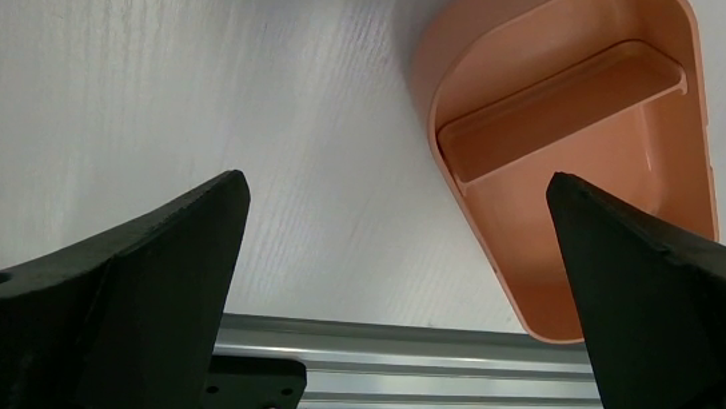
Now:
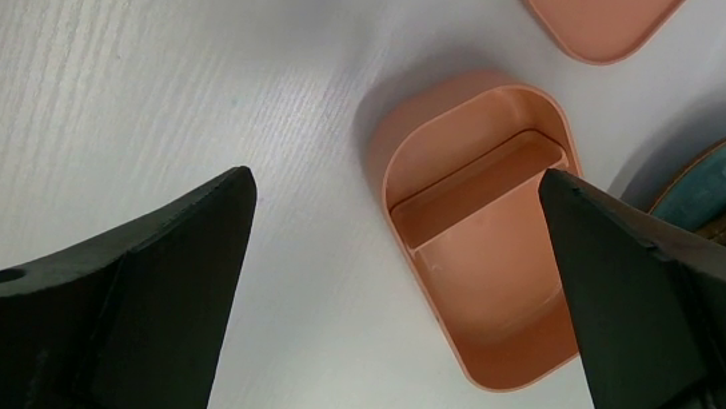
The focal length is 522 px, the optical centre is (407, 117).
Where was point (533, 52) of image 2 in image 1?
out of view
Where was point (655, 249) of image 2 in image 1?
on the gripper
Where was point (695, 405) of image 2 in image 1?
on the gripper
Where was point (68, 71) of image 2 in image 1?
out of view
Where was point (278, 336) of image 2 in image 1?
[411, 219]
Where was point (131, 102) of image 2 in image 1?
out of view
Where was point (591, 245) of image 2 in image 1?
on the gripper
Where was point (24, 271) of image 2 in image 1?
on the gripper
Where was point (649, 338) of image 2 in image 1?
on the gripper
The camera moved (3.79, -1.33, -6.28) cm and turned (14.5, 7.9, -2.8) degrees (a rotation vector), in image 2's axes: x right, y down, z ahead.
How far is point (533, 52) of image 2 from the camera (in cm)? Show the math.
Match in image 1: out of view, so can't triangulate
Depth: about 28.6 cm
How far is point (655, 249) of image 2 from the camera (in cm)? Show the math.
Match in image 1: it moves with the camera, so can't triangulate
Depth: about 8.9 cm
